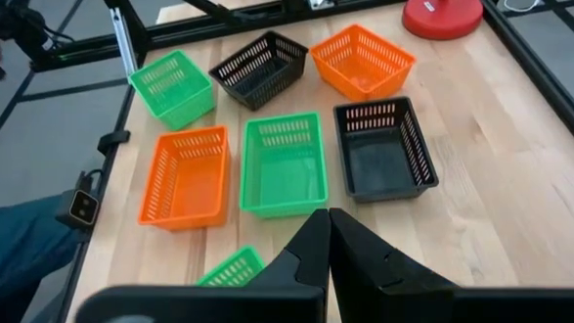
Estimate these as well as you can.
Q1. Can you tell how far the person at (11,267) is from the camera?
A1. 70.8 cm

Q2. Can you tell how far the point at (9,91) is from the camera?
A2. 191.6 cm

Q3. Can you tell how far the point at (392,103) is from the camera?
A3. 45.3 cm

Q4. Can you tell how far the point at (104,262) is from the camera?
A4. 44.3 cm

